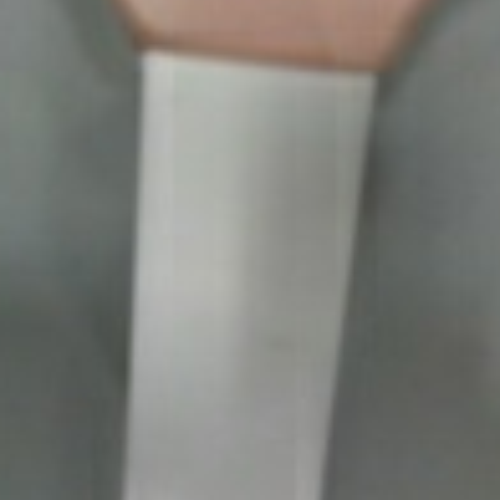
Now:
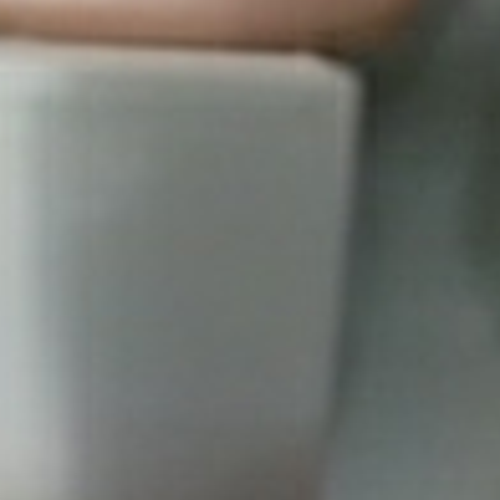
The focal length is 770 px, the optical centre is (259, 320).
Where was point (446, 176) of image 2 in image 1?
[417, 166]
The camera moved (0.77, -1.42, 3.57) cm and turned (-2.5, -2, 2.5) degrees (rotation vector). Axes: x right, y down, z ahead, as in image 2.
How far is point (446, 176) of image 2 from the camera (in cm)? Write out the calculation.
Same point in image 1: (417, 166)
Lens distortion: small
Without the rotation = (417, 166) rotated by (2.5, 2, -2.5) degrees = (439, 122)
Disparity in y = 122 - 176 = -54 px
Pixels from centre = 122 - 320 = -198 px
Depth = (focal length * move down - pixels from centre * move ahead) / disparity = (770 * (-1.42) - (-198) * 3.57) / (-54) = (-1093.4 - (-706.86)) / (-54) = -386.54 / (-54) = 7.2 cm
